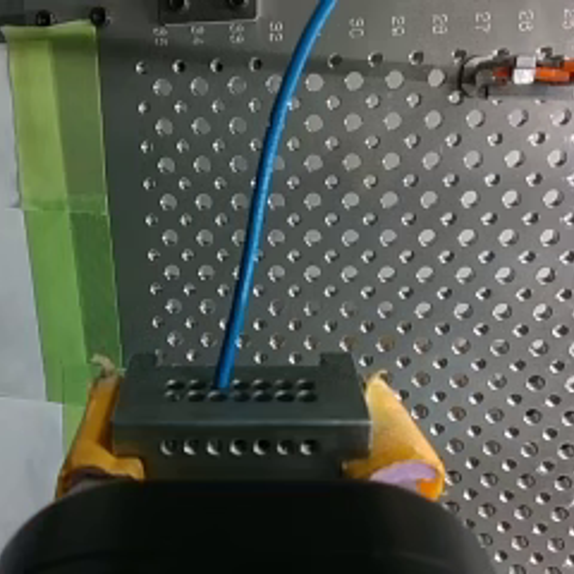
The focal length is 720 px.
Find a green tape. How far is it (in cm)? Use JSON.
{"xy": [53, 53], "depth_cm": 38.4}
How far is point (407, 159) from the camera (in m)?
0.371
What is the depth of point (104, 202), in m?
0.403
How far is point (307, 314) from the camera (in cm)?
40.3
